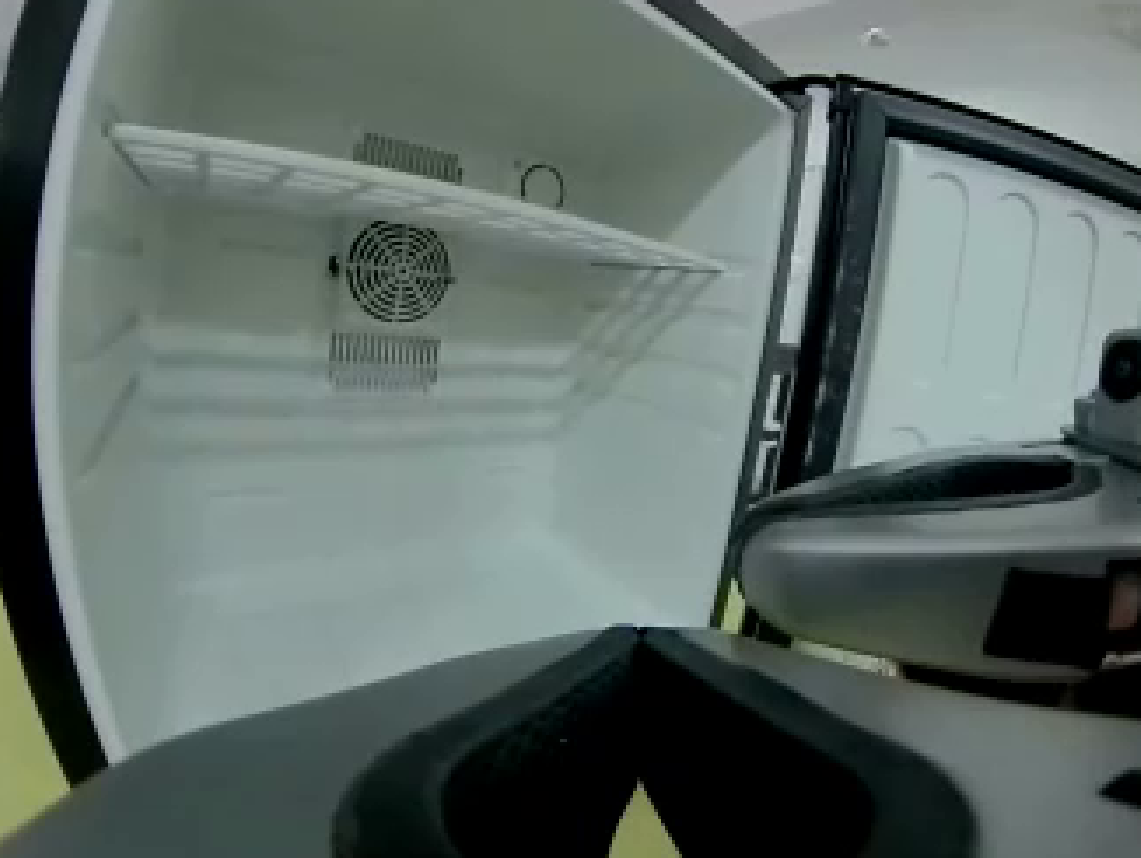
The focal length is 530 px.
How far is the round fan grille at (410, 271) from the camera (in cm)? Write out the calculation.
Physical span ≈ 7.7 cm
Endpoints: (348, 271), (453, 271)
Apparent span = 453 - 348 = 105 px
Distance = focal length · physical span / apparent span = 530 · 7.7 / 105 = 38.9 cm
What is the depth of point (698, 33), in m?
0.260
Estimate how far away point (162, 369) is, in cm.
26.6
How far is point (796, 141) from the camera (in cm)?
33.9
